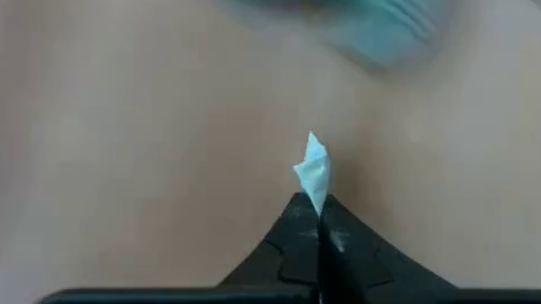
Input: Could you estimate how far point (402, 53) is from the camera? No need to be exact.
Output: 0.12 metres.
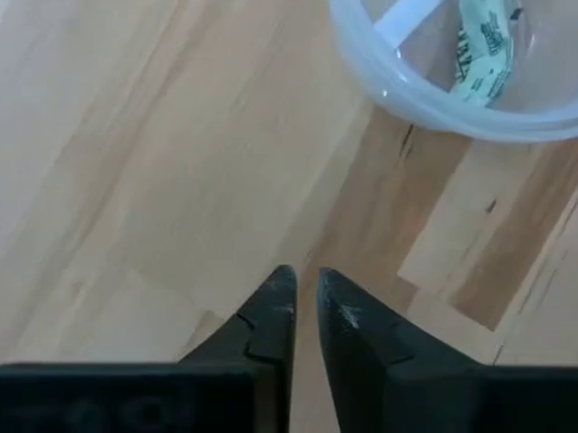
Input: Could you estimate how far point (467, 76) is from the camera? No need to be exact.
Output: 0.15 metres.
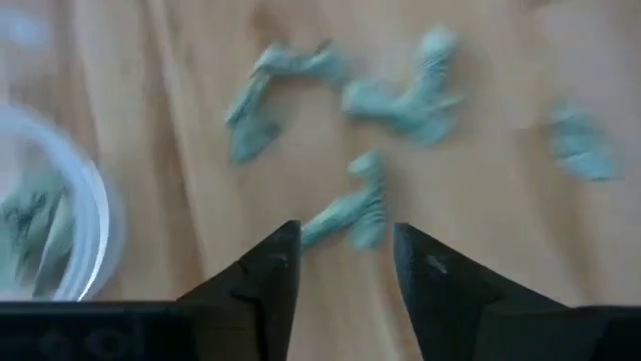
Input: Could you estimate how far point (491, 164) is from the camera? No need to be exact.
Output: 0.18 metres.
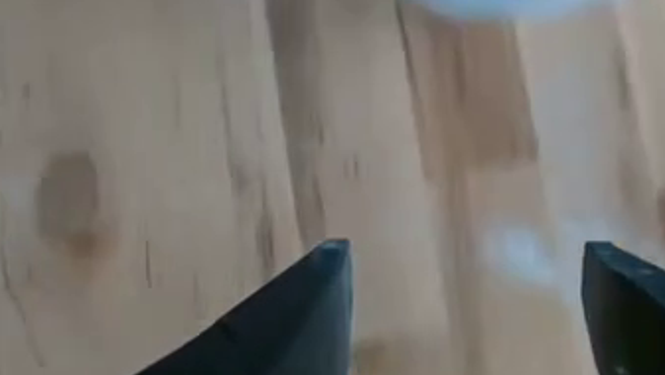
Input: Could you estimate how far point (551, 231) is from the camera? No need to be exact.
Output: 0.22 metres.
